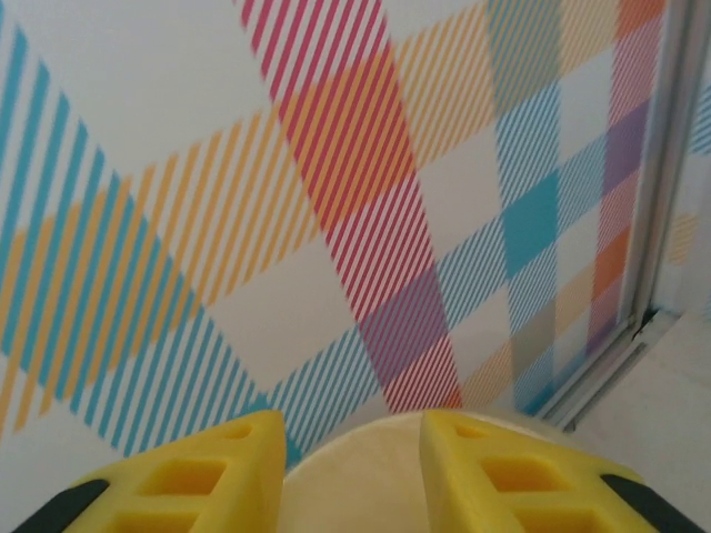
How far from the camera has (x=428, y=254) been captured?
0.355 m

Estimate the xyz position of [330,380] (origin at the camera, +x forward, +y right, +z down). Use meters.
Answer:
(0.345, -0.015, 0.089)

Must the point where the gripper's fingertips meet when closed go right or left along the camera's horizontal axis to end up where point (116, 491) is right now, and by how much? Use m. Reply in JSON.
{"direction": "left", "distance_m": 0.033}

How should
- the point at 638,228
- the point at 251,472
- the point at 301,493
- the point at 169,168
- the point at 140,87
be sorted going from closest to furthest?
the point at 251,472
the point at 140,87
the point at 169,168
the point at 301,493
the point at 638,228

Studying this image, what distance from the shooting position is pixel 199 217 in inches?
9.19

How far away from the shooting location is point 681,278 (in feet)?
2.044

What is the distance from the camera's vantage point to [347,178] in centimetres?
28.0

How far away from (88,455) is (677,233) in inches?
27.91

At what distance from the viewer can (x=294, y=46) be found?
0.228 m

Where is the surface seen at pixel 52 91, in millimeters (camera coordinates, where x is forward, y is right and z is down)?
(178, -122, -73)

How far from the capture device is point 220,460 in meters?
0.069

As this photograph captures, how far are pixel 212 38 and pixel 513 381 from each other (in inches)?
20.24

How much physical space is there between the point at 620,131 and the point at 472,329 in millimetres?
274

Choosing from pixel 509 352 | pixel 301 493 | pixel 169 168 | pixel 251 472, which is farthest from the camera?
pixel 509 352

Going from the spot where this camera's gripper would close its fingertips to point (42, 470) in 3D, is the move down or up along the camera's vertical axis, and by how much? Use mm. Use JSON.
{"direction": "down", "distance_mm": 75}

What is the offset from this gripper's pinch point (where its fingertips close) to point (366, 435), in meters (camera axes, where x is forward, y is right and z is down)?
(0.224, 0.011, 0.087)

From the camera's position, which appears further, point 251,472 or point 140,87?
point 140,87

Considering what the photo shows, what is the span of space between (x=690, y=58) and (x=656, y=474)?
460mm

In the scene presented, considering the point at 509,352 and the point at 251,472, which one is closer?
the point at 251,472

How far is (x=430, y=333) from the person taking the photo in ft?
1.319

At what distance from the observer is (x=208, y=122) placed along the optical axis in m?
0.218

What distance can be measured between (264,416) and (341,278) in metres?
0.226

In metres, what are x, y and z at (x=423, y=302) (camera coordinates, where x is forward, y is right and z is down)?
(0.378, 0.064, 0.030)

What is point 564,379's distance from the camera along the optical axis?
66.5 centimetres

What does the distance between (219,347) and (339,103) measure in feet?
0.541

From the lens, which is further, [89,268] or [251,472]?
[89,268]

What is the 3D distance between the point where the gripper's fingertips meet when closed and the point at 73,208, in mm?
176
